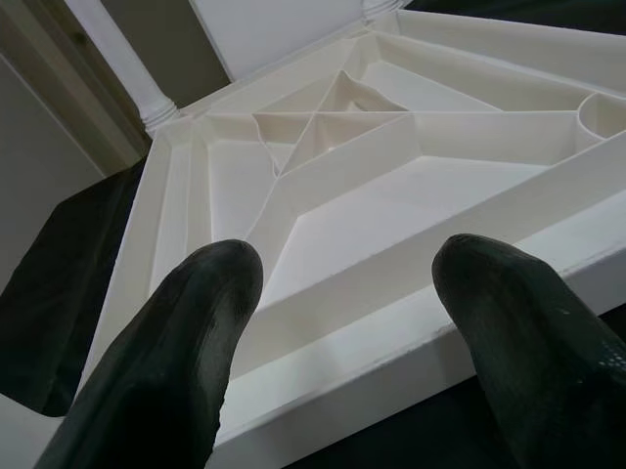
For this image, determine the depth of the surface at (86, 263). (Unit: centimetres) Roughly is fine. Answer: 37 cm
Along the viewing direction, how far away is the surface at (541, 190) in centimetres? Roughly is fine. Answer: 14 cm
If you stretched a string from the surface at (83, 272) straight to the surface at (487, 343), how long would it be in centimetres? Roughly is fine. Answer: 37 cm
What depth does the camera see the surface at (37, 240) at in centimetres? Roughly is fine. Answer: 49 cm
What distance separates the surface at (83, 272) from the camera in centimetres? Roughly is fine. Answer: 36 cm
I wonder if the surface at (154, 88) is further away from the camera than the surface at (487, 343). Answer: yes
